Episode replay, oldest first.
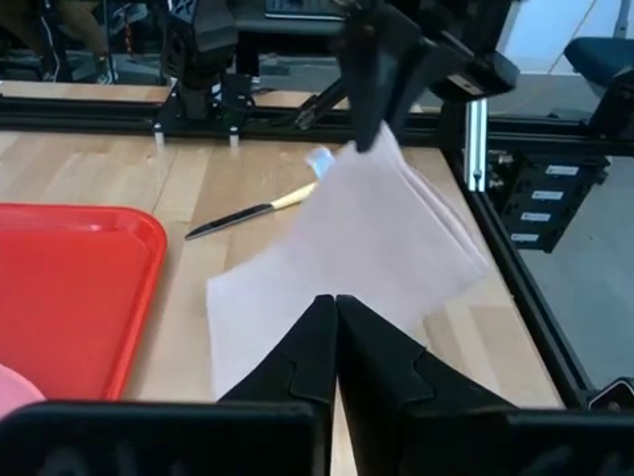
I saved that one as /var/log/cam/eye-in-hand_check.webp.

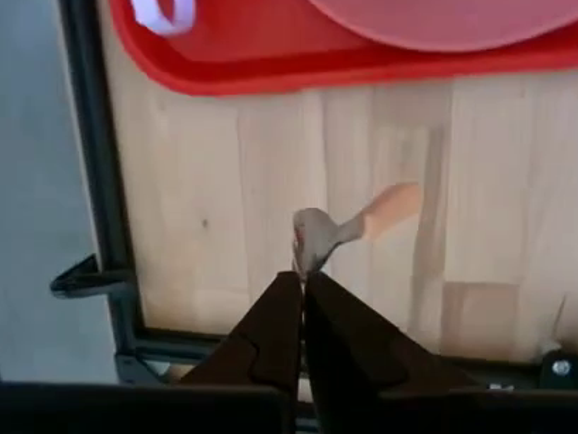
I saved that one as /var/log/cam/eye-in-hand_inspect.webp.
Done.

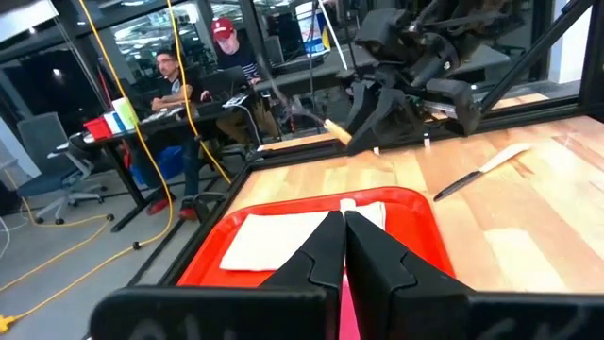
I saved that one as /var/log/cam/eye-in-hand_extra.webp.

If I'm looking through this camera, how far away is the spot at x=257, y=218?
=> 54.1 centimetres
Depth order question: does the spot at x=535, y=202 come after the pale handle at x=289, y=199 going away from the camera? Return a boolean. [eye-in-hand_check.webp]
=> true
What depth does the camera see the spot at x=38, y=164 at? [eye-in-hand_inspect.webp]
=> 141.9 centimetres
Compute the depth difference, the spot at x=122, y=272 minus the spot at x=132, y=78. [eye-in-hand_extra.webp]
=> -140.5 centimetres
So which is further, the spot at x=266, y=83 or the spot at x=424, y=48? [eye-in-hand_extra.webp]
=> the spot at x=266, y=83
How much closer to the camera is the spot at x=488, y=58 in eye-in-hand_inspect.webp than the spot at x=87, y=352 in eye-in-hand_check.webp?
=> 6.8 centimetres
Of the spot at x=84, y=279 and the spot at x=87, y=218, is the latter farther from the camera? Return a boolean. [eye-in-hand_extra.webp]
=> true
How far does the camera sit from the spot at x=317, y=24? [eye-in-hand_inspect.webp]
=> 29.7 centimetres
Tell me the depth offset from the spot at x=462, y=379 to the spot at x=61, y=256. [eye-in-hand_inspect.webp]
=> 144.1 centimetres
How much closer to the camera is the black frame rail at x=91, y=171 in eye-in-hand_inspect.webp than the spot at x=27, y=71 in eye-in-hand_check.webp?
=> 217.6 centimetres
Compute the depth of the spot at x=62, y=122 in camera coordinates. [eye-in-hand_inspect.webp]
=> 135.5 centimetres
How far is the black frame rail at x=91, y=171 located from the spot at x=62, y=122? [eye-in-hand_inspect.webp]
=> 117.4 centimetres
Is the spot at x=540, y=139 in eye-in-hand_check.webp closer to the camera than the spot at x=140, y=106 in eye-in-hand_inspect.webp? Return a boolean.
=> false
